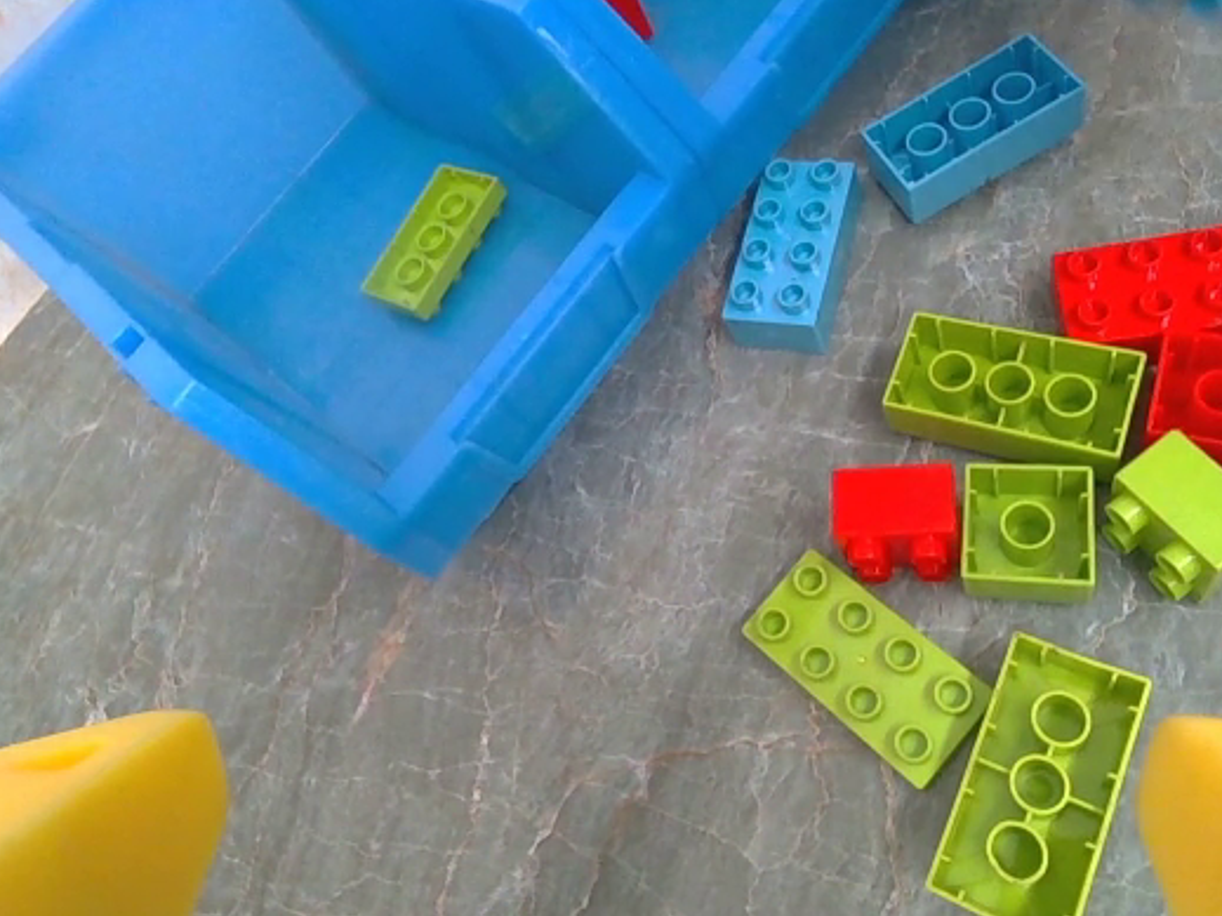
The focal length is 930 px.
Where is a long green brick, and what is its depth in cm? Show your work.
Location: (1011, 394)
Edge pixels: (895, 369), (1130, 417)
Span in the image = sqrt((1130 - 895)**2 + (417 - 369)**2) = 240 px
Actual span ~ 6.4 cm
Distance = focal length * actual span / span in the image = 930 * 6.4 / 240 = 24.8 cm
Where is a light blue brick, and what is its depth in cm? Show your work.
Location: (1011, 107)
Edge pixels: (880, 183), (1069, 72)
Span in the image = sqrt((1069 - 880)**2 + (183 - 72)**2) = 219 px
Actual span ~ 6.8 cm
Distance = focal length * actual span / span in the image = 930 * 6.8 / 219 = 28.9 cm
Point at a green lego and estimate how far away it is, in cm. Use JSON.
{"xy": [1037, 801], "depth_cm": 21.4}
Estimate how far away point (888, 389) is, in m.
0.265
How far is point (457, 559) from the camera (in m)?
0.318
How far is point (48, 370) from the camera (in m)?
0.441
